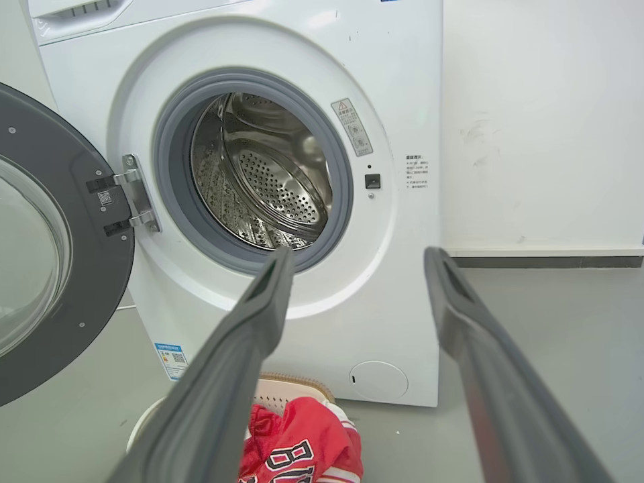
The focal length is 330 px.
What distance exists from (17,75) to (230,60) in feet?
3.621

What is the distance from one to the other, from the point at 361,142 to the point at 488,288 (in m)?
0.771

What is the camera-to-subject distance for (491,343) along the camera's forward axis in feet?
0.230

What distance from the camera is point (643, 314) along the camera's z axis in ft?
2.549

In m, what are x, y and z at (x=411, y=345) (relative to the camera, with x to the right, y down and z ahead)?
(0.158, 0.185, 0.576)

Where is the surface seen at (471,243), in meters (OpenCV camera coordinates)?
(0.506, 0.007, 1.080)

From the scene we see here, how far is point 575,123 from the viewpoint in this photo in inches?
33.35

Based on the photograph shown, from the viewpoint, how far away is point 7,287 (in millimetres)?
478

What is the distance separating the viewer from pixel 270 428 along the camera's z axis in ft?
1.975

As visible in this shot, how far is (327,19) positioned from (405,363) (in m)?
0.555

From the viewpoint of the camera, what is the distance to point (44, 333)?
51.9 centimetres

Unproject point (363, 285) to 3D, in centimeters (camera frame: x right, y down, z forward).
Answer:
(6.8, 7.2, 54.3)

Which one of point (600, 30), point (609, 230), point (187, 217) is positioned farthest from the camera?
point (609, 230)

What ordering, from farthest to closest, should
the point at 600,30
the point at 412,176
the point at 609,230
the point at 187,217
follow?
1. the point at 609,230
2. the point at 600,30
3. the point at 187,217
4. the point at 412,176

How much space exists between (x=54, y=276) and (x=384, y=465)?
61.7cm

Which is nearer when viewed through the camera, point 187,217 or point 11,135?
point 11,135

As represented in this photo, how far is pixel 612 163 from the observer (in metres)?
0.862

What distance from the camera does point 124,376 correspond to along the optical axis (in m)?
0.893

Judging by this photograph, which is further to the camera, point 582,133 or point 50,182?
point 582,133

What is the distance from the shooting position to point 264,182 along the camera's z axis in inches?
37.52

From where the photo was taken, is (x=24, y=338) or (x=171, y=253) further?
(x=171, y=253)

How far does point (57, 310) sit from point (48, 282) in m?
0.047

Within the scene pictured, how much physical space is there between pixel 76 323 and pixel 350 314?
0.440 metres
